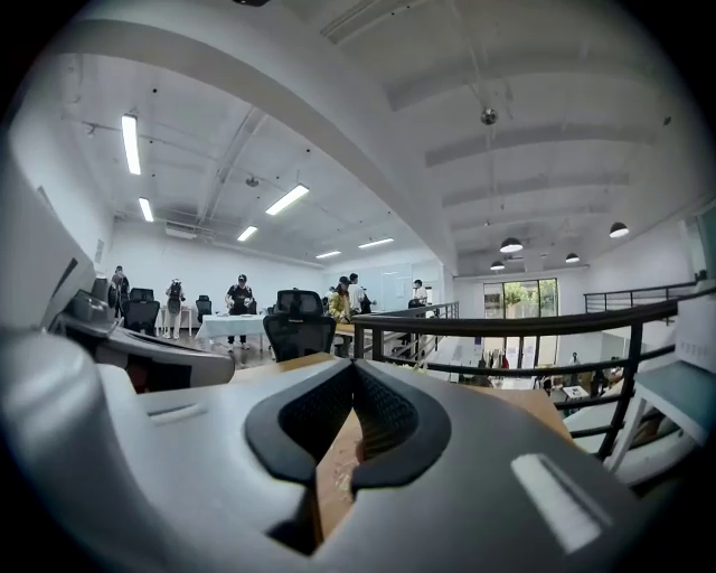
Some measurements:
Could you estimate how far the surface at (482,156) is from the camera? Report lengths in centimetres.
236.9
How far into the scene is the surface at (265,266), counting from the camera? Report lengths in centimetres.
576.0
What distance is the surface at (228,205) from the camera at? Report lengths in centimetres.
376.3
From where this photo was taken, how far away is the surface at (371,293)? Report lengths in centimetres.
591.5
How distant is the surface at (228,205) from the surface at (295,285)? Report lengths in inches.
143.7
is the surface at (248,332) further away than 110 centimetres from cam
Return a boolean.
true
